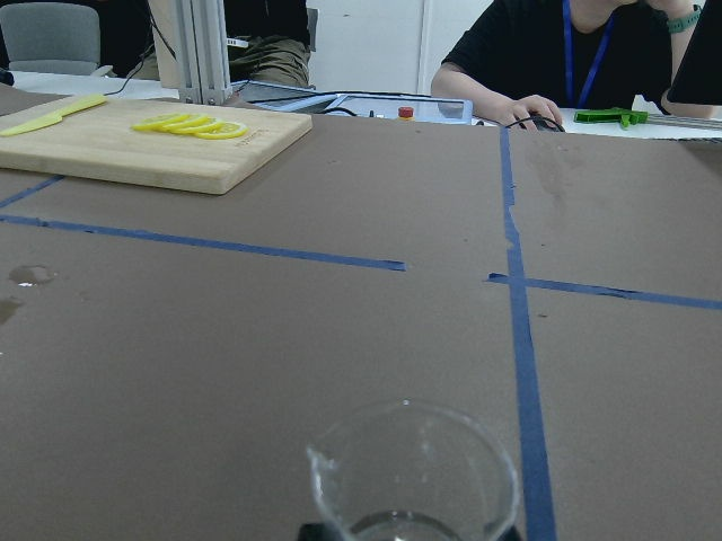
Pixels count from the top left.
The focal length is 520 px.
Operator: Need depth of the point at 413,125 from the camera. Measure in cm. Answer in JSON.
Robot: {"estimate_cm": 66.8}
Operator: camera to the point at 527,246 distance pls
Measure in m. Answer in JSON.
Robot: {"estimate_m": 0.375}
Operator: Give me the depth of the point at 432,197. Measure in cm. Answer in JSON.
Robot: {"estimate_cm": 45.2}
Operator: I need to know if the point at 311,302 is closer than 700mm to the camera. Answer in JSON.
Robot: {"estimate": true}
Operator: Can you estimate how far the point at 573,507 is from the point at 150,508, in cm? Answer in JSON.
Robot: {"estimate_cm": 15.1}
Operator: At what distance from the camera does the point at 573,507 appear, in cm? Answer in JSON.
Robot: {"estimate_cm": 18.8}
